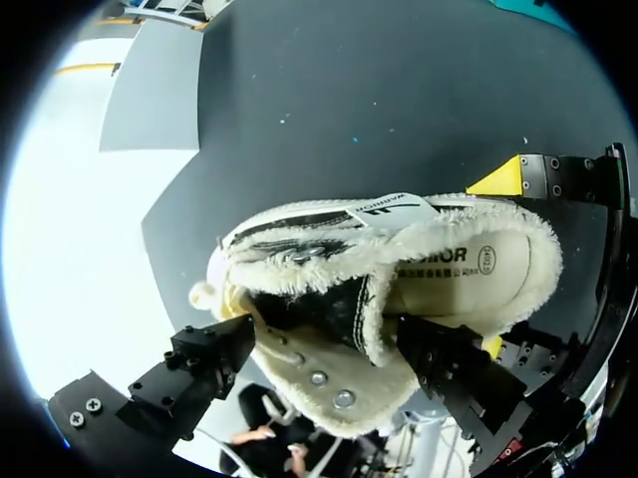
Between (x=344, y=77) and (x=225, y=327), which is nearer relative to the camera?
(x=225, y=327)

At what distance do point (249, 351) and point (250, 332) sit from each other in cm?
1.1

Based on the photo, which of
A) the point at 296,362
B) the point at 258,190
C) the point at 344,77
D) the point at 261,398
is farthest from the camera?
the point at 261,398

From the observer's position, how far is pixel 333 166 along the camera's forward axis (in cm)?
15.0

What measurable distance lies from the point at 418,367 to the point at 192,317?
1.305 feet

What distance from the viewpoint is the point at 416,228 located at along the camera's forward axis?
6.2 cm

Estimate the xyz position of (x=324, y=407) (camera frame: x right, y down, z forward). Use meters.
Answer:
(0.000, 0.076, 0.077)

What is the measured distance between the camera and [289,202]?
174 millimetres

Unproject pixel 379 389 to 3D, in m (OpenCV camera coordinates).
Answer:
(0.026, 0.069, 0.081)

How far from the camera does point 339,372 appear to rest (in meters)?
0.096

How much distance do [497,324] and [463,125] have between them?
12.6cm

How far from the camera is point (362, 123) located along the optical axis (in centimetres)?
13.3

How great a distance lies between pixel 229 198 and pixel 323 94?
0.142m

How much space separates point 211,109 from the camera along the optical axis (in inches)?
7.71

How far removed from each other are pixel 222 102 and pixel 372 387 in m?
0.297

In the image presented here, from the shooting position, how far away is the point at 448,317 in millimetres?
110

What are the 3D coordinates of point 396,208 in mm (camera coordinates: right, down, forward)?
(31, -16, 89)

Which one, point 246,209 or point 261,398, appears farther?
point 261,398

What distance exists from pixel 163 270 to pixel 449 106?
52.3cm

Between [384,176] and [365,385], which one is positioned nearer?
[365,385]

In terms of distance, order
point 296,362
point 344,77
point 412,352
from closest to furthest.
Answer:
1. point 412,352
2. point 296,362
3. point 344,77

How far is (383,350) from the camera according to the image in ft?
0.262

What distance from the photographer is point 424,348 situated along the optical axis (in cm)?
7.2
